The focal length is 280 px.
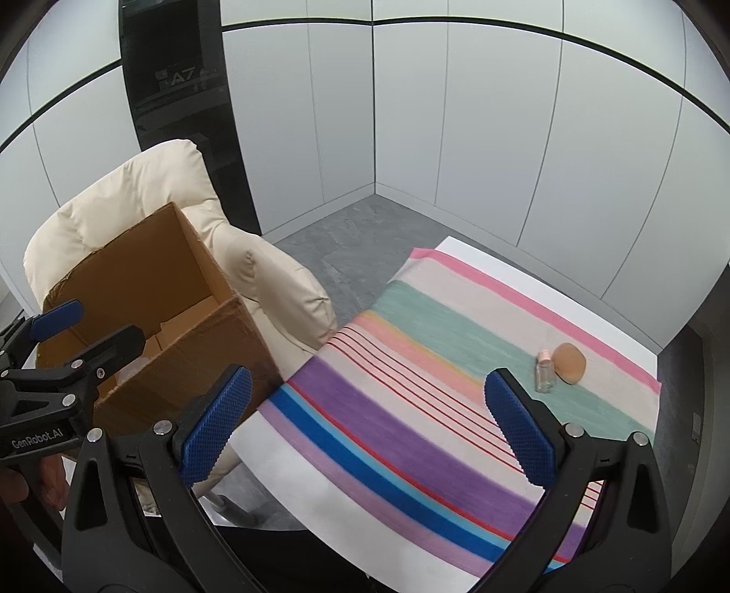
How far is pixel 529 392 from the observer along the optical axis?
32.0cm

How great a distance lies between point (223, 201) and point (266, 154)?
0.264m

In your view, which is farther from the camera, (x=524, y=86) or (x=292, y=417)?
(x=524, y=86)

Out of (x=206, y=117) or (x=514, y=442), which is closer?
(x=514, y=442)

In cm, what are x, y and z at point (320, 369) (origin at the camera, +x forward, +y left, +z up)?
(36.0, 6.0, -11.0)

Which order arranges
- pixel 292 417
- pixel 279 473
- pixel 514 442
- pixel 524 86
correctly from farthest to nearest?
pixel 524 86, pixel 292 417, pixel 279 473, pixel 514 442

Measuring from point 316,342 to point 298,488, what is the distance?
22.2 cm

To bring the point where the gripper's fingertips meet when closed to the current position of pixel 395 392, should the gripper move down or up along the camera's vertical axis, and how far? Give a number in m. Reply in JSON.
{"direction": "down", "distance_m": 0.098}

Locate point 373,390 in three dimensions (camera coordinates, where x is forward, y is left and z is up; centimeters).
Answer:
(33.9, -1.0, -13.2)

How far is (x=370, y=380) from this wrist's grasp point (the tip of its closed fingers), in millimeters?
236

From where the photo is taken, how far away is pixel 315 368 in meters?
0.360

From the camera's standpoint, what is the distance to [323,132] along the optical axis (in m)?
1.168

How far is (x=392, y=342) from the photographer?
389 mm

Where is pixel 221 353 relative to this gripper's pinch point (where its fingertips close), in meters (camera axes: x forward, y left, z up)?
(0.115, 0.143, -0.029)

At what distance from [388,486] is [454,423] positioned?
11.1 centimetres

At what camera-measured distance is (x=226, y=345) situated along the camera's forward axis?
244mm

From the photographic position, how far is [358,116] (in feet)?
4.067

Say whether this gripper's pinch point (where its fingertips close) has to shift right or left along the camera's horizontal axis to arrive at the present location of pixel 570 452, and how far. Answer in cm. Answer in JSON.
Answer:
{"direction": "right", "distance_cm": 5.5}

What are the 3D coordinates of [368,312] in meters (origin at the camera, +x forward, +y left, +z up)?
(0.427, -0.004, -0.040)

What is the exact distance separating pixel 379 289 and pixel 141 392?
3.145 feet

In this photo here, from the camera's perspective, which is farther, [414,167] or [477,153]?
[414,167]

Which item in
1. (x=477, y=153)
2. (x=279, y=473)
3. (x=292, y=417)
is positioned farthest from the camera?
(x=477, y=153)

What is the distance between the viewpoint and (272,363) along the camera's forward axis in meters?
0.329

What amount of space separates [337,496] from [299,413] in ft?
0.379

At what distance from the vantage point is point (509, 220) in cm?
109.1

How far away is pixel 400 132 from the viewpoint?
125.5 centimetres

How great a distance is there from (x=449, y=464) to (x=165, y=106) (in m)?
1.182
